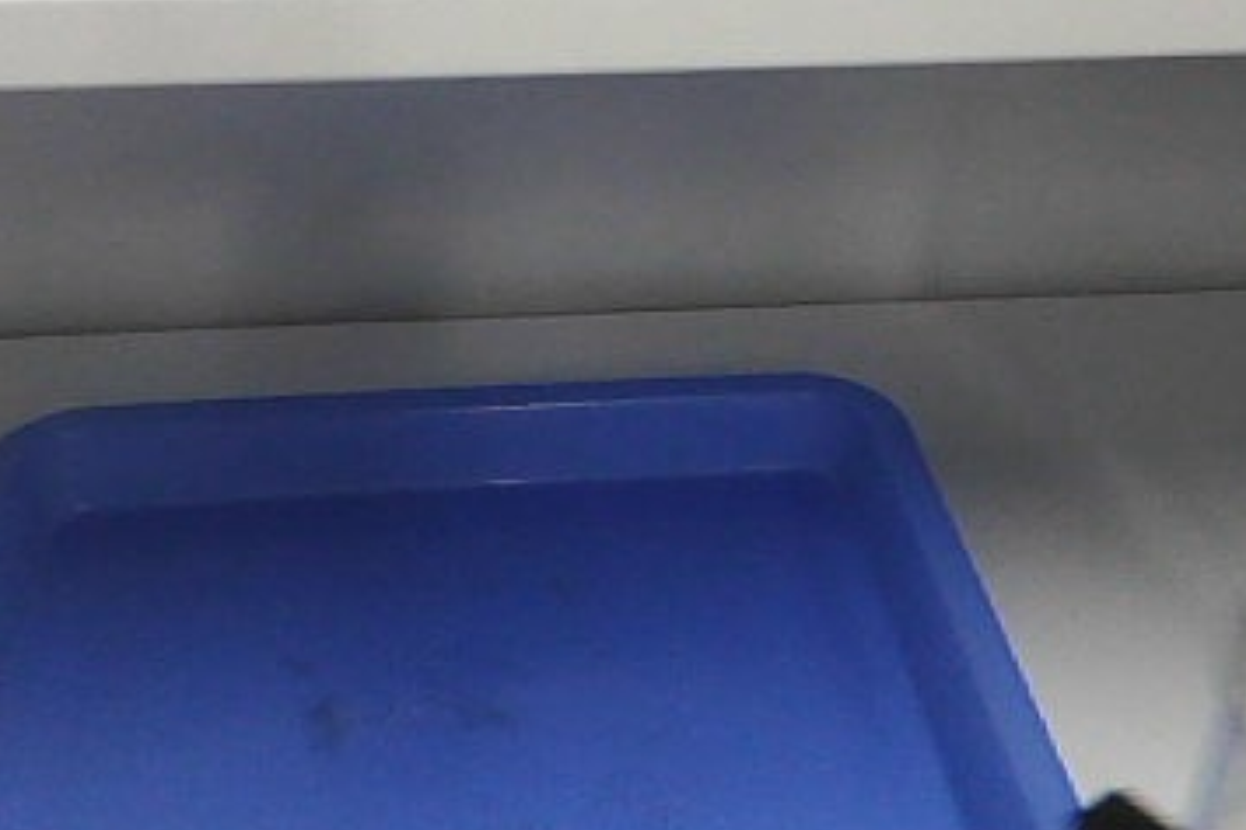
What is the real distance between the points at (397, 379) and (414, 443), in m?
0.084
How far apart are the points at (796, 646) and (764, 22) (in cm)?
29.9
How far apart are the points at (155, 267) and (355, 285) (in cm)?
8.6
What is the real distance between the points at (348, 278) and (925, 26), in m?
0.468
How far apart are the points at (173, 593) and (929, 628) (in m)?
0.255
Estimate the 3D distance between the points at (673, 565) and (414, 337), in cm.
18.9
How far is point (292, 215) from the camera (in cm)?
74.1
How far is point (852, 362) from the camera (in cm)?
72.3
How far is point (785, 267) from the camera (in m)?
0.772
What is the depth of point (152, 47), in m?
0.317
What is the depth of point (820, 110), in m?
0.739
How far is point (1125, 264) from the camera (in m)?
0.783
